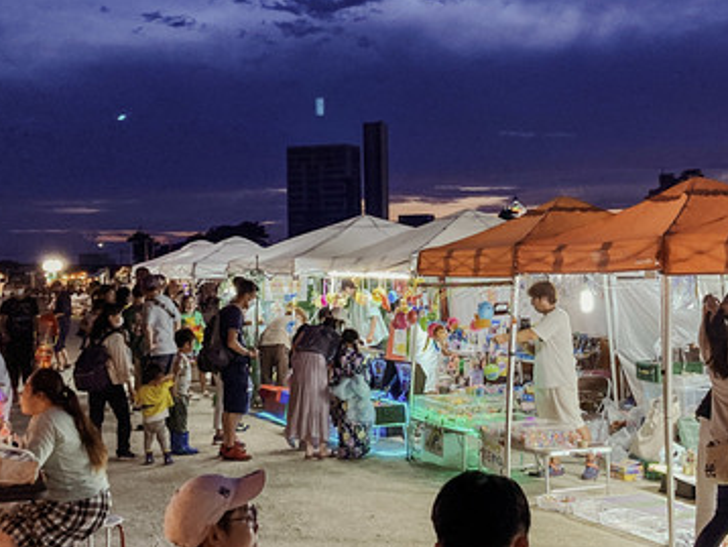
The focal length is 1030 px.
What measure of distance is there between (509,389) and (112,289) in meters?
12.4

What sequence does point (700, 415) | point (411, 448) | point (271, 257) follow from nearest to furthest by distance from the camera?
1. point (700, 415)
2. point (411, 448)
3. point (271, 257)

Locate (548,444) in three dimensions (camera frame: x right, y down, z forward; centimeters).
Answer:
(174, 161, 968)

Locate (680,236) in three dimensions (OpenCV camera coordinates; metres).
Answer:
(2.21, -0.25, 7.00)

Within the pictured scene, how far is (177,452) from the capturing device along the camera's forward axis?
12.8 meters

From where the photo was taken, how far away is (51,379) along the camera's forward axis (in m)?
6.50

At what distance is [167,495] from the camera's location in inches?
406

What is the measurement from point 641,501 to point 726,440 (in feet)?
11.6

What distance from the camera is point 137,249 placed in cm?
7078

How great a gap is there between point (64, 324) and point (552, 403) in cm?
2324

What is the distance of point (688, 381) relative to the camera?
33.8 ft

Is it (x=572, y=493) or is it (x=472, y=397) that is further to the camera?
(x=472, y=397)

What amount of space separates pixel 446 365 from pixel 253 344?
7.67 meters

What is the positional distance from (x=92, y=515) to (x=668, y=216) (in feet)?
15.4

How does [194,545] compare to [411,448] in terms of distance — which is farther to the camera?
[411,448]

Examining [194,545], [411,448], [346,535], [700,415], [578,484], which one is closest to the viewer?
[194,545]

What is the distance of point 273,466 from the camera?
1181 cm

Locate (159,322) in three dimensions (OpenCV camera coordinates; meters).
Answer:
(-2.47, 0.58, 12.97)

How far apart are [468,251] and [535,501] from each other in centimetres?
243

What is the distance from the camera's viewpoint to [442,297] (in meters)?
13.8

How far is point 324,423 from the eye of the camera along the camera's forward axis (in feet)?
39.9

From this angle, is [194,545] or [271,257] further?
[271,257]

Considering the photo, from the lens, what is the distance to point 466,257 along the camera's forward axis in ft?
32.6
